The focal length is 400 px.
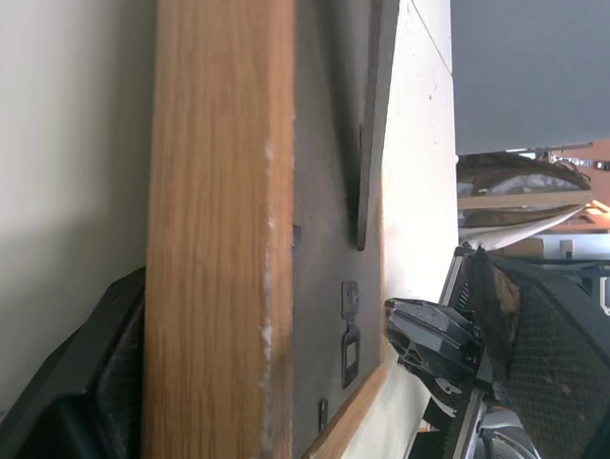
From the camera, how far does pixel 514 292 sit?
0.077 metres

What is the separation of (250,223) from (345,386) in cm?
8.5

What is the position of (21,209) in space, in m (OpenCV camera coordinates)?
(-0.049, -0.003, 0.068)

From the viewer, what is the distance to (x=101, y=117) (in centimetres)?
8.0

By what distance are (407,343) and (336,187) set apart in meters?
0.111

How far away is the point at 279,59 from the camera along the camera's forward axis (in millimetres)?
65

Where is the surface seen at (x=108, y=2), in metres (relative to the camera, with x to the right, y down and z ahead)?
(-0.041, -0.047, 0.082)

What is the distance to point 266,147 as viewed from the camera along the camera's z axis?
62mm

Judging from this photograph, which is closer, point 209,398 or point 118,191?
point 209,398

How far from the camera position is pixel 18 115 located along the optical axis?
0.067 meters

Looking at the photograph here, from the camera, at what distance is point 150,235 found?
68mm

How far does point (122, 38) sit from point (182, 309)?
0.199ft

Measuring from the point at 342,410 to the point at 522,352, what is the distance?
0.209 ft

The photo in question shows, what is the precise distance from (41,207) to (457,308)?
0.199m

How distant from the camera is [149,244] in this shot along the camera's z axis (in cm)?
6.8

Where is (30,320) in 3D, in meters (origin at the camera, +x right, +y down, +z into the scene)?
(-0.048, 0.016, 0.069)

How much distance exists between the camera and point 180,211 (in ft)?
0.214

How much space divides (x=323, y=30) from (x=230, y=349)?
3.14 inches

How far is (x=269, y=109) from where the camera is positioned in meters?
0.062
